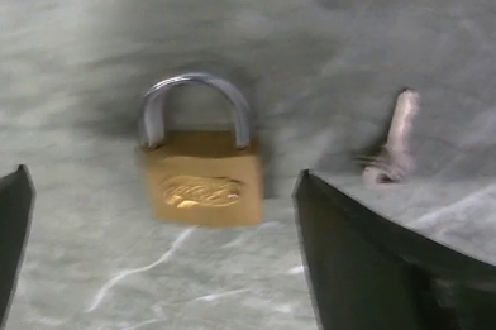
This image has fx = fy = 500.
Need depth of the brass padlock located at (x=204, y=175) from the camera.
15.0 cm

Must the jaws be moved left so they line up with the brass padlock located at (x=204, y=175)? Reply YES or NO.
NO

